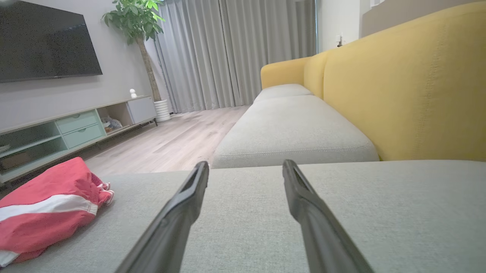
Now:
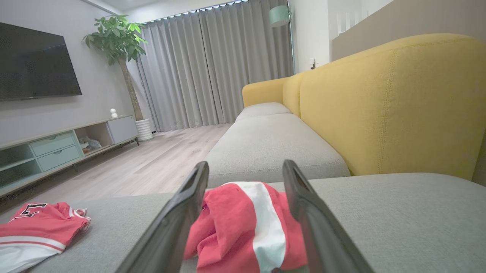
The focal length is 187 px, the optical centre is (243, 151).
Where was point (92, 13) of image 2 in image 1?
out of view
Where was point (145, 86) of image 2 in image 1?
[163, 66]
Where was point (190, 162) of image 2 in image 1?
[207, 143]
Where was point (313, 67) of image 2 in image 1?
[339, 45]
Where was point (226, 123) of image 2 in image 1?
[242, 105]
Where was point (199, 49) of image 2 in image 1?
[217, 26]
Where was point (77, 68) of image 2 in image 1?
[97, 48]
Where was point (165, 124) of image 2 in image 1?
[182, 105]
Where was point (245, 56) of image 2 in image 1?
[265, 34]
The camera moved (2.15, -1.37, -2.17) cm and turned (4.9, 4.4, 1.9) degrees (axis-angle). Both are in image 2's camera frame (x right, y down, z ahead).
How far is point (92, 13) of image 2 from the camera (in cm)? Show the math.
In image 1: out of view, so can't triangulate
Depth ≈ 268.1 cm
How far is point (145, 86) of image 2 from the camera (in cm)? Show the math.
In image 1: (163, 66)
Lens distortion: small
Corrected for the turn = (163, 66) rotated by (-4.9, -4.4, -1.9) degrees = (146, 85)
Disparity in x = 146 - 145 = 1 px, too small to triangulate
Depth ≈ 371.2 cm
